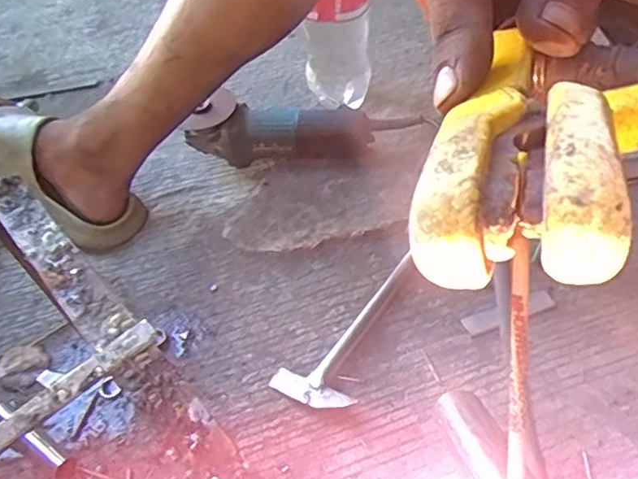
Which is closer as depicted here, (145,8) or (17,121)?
(17,121)

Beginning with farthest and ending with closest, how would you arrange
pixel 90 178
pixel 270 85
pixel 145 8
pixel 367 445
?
pixel 145 8, pixel 270 85, pixel 90 178, pixel 367 445

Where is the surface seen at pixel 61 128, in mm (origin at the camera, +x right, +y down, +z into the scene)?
(-300, -130, 669)

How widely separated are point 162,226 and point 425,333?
13.95 inches

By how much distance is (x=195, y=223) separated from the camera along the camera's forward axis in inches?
28.36

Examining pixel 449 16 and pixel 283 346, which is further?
pixel 283 346

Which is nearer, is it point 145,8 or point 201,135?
point 201,135

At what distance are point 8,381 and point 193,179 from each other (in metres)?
0.333

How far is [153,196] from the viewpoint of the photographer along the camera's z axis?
762 mm

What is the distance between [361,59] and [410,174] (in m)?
0.183

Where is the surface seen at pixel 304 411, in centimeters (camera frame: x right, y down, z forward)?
(-1.3, 16.1, 53.8)

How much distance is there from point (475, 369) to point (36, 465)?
1.365 ft

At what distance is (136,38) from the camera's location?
3.498 ft

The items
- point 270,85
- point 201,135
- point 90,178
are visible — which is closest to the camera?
point 90,178

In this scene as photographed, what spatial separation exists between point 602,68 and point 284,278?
0.497 meters

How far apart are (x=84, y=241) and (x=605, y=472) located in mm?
593

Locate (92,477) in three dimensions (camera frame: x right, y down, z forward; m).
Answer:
(-0.200, 0.211, 0.508)

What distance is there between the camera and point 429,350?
57.3 centimetres

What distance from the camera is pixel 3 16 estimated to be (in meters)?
1.169

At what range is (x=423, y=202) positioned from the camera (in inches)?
4.95

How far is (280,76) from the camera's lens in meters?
0.940

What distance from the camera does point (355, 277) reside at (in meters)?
0.648

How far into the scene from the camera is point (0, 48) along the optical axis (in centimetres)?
107.5
